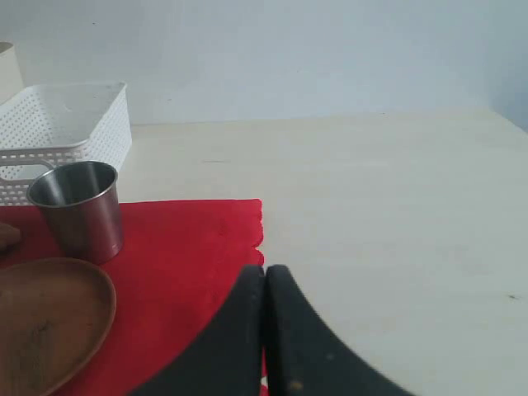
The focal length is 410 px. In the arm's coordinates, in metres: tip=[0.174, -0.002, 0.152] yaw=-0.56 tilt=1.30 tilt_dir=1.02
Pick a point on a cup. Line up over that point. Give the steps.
Cup: pixel (78, 209)
Where the gripper would land: below the picture
Error right in the picture ≈ -0.162 m
Error up in the picture ≈ 0.194 m
Picture right, in the arm's axes = (cos(yaw), sin(yaw)) = (cos(-0.56), sin(-0.56)) = (0.847, -0.531)
Picture up, in the arm's axes = (-sin(yaw), cos(yaw)) = (0.531, 0.847)
Move = error right · picture right + error up · picture up = -0.162 · (0.847, -0.531) + 0.194 · (0.531, 0.847) = (-0.034, 0.250) m
New position = tip + move = (0.174, -0.002) + (-0.034, 0.250) = (0.140, 0.248) m
Distance to move = √((-0.034)² + 0.250²) = 0.252 m
Lined up before moving (within 0.02 m)? 0.252 ≥ 0.02, so no
